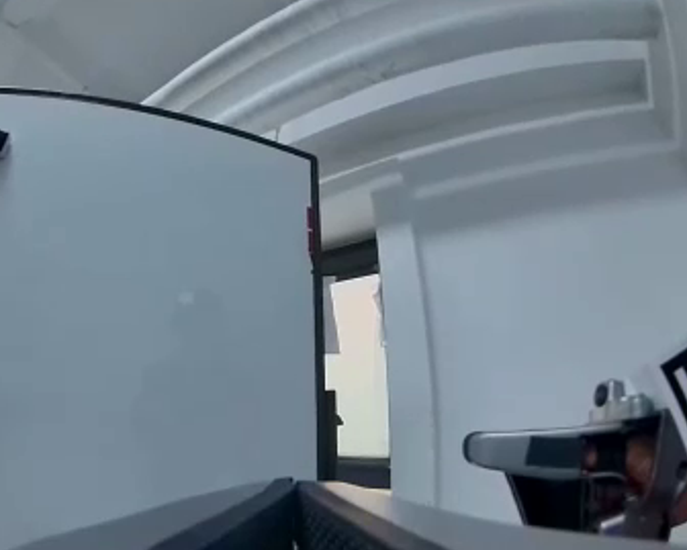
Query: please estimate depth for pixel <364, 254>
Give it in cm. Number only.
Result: 127.7
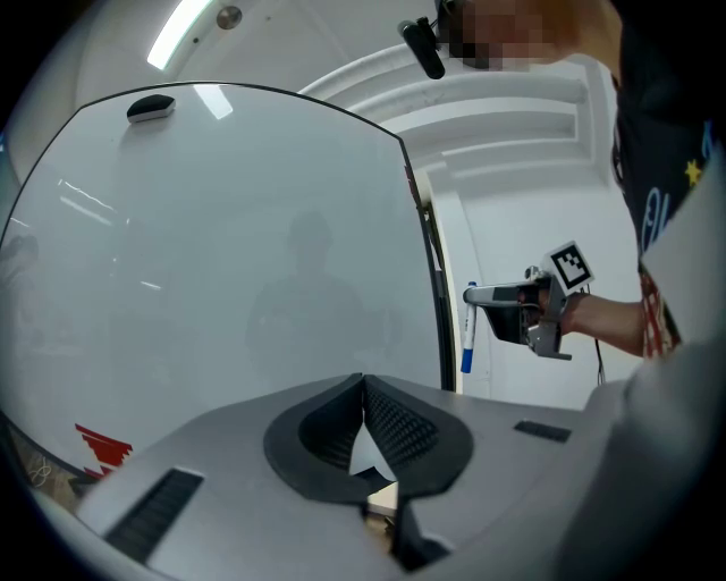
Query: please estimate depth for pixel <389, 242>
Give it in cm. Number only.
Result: 34.7
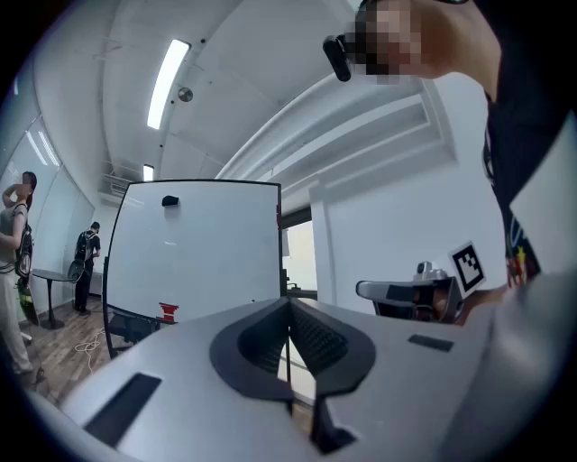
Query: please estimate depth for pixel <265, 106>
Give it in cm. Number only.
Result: 152.6
